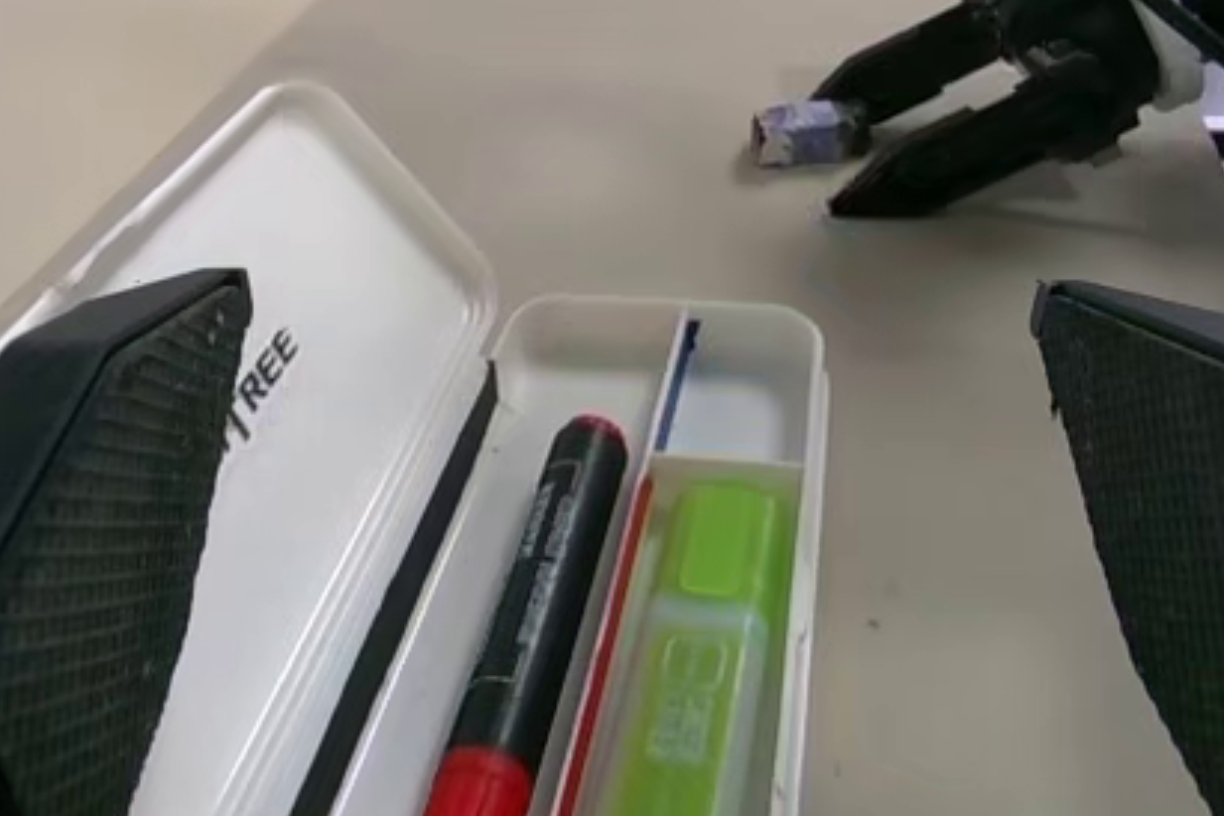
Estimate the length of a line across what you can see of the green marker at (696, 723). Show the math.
Actual span: about 2.4 cm
Opposite edges: (626, 708), (751, 735)
Apparent span = sqrt((751 - 626)^2 + (735 - 708)^2) = 128 px
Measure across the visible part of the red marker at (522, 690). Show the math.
Actual span: about 1.8 cm
Opposite edges: (472, 674), (557, 701)
Apparent span = sqrt((557 - 472)^2 + (701 - 674)^2) = 89 px
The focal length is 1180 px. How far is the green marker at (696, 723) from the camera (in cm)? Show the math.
Distance = focal length * actual span / apparent span = 1180 * 2.4 / 128 = 22.1 cm
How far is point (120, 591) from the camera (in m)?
0.074
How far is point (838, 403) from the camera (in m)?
0.306
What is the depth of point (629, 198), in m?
0.398
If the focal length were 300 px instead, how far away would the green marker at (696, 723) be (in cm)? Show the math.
Distance = focal length * actual span / apparent span = 300 * 2.4 / 128 = 5.6 cm
